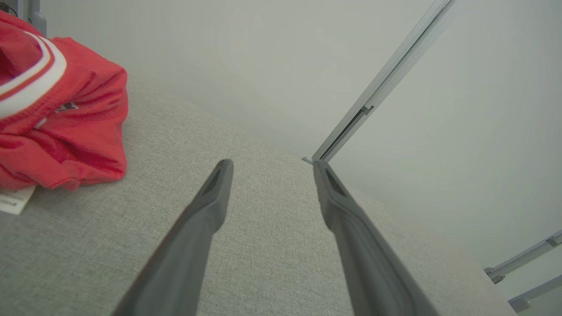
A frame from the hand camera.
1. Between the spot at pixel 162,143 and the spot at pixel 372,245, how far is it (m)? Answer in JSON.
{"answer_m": 0.282}
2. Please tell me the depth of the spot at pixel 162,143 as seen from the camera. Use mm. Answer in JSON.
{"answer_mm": 277}
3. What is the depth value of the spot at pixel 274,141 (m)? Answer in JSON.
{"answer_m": 0.764}
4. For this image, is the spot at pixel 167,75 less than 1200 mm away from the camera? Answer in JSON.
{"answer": true}
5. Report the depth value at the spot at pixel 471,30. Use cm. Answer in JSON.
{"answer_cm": 55.5}
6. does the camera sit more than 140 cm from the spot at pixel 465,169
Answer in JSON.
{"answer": false}
